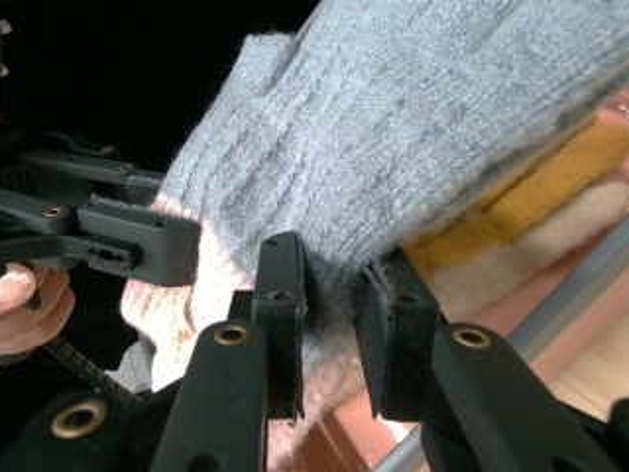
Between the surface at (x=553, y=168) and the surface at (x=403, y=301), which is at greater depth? surface at (x=553, y=168)
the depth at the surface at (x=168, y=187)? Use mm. 153
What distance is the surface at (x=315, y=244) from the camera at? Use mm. 95
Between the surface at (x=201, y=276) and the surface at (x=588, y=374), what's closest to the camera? surface at (x=201, y=276)
